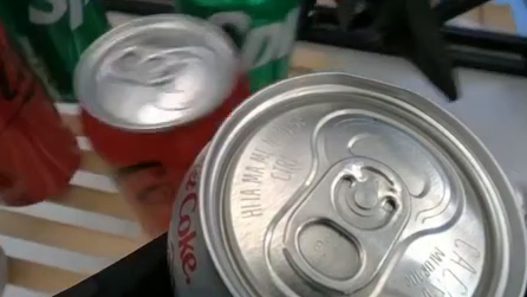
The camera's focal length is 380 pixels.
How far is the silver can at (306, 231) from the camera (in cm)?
7.5
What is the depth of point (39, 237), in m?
0.231
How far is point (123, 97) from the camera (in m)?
0.126
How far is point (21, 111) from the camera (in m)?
0.190
